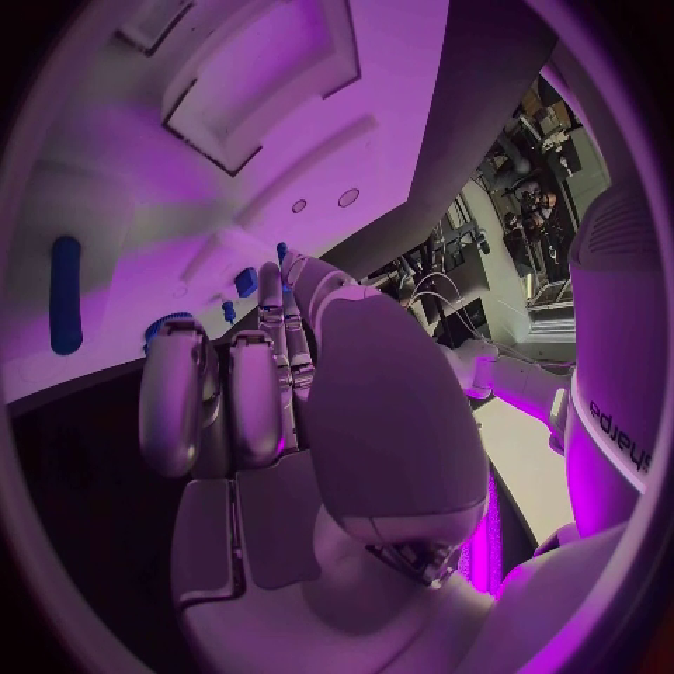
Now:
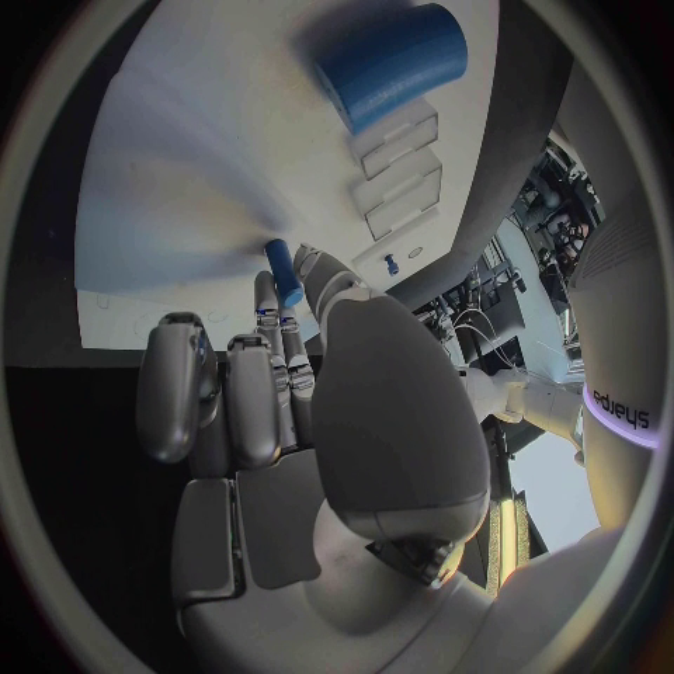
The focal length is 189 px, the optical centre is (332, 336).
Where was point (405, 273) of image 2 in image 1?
[343, 229]
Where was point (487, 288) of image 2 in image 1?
[451, 248]
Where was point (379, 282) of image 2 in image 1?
[304, 245]
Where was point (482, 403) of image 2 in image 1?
hidden
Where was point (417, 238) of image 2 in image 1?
[348, 172]
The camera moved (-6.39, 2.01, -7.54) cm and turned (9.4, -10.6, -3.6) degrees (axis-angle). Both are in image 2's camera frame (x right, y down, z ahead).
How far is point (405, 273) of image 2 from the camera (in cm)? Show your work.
In image 1: (343, 229)
Lens distortion: too large to triangulate
Depth by eye ≈ 30.4 cm
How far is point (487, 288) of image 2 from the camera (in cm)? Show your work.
In image 1: (451, 248)
Lens distortion: too large to triangulate
Depth by eye ≈ 120.3 cm
